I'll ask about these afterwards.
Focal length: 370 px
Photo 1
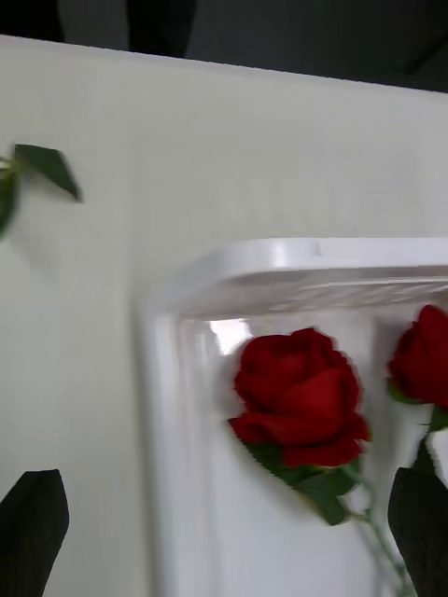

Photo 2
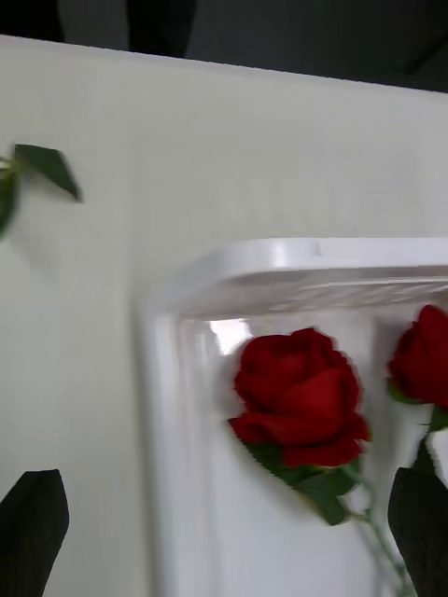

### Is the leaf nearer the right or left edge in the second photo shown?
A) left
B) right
A

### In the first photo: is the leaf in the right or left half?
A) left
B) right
A

